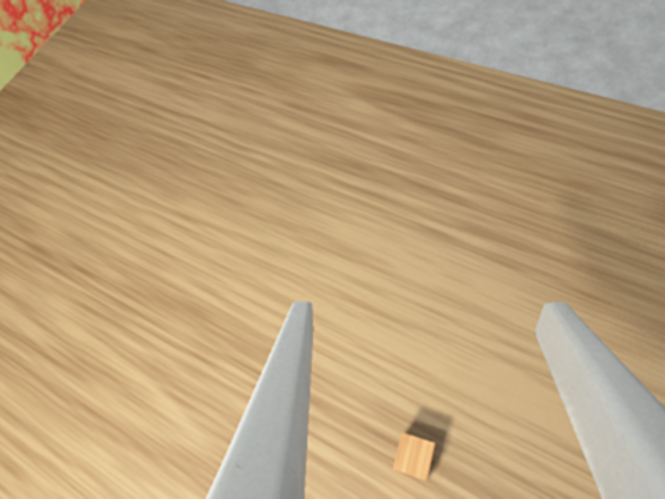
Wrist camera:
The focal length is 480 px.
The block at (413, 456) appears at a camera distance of 325 mm.
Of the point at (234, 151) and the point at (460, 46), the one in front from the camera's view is the point at (234, 151).
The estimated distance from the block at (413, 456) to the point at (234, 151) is 334 mm.
